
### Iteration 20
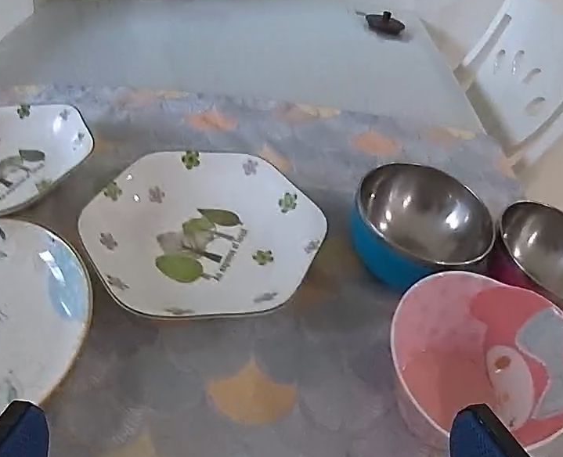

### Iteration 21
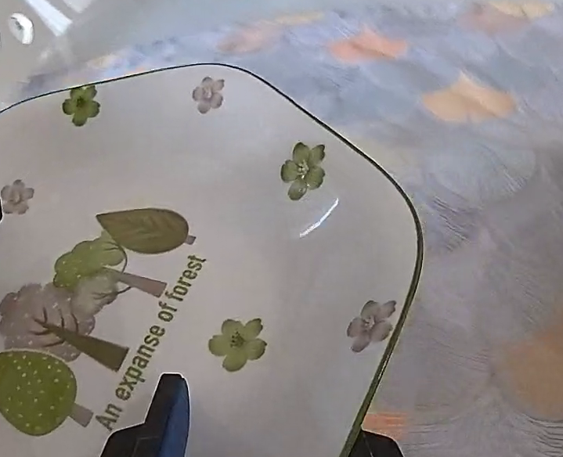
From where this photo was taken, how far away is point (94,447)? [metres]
It's 0.117m away.
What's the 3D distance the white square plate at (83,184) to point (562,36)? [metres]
Roughly 0.325m in a straight line.
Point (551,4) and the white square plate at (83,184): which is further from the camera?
Point (551,4) is the farther one.
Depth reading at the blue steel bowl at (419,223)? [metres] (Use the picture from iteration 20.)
Roughly 0.406m.
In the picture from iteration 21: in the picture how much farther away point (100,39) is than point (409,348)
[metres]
The gap is 0.305m.
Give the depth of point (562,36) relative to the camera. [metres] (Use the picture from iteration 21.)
About 0.286m from the camera.
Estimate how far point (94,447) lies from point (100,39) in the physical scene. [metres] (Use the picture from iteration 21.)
Somewhere around 0.487m.
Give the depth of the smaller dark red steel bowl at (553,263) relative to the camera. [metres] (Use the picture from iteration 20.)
It's 0.392m away.
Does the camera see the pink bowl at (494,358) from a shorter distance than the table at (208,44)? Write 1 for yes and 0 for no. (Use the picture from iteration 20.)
1
